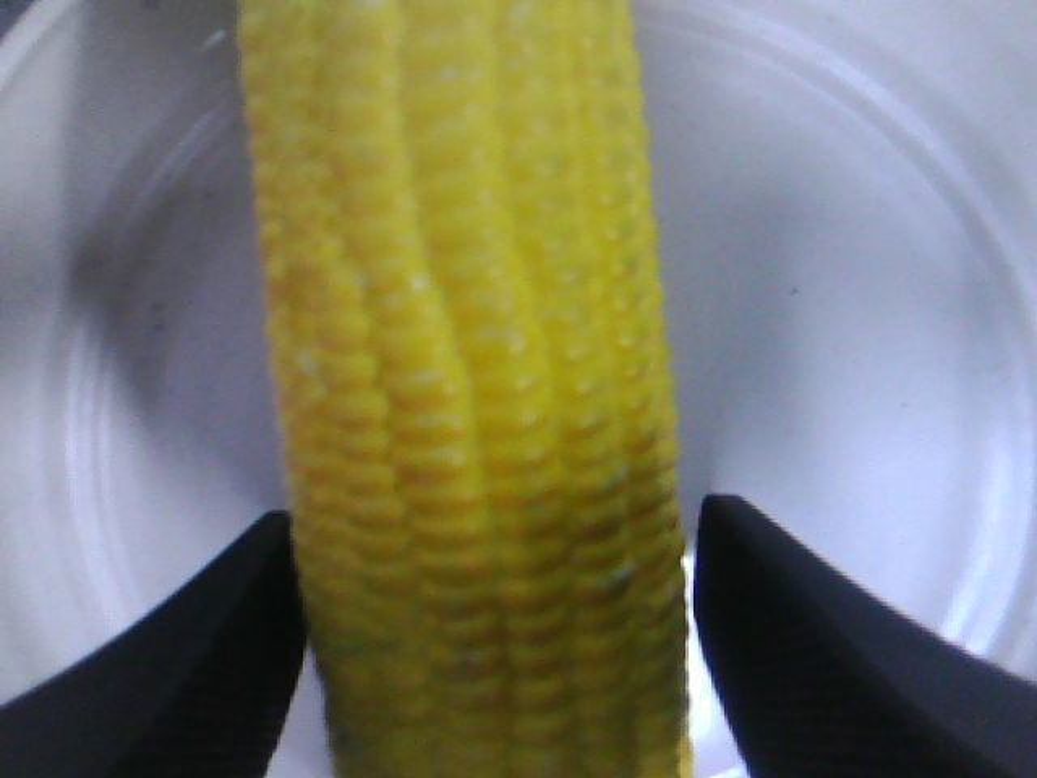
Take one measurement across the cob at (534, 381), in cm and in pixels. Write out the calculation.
True size ~ 4.6 cm
Edges: (281, 407), (671, 368)
Size in pixels = sqrt((671 - 281)**2 + (407 - 368)**2) = 392 px
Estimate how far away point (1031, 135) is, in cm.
11.5
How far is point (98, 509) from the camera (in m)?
0.135
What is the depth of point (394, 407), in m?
0.085
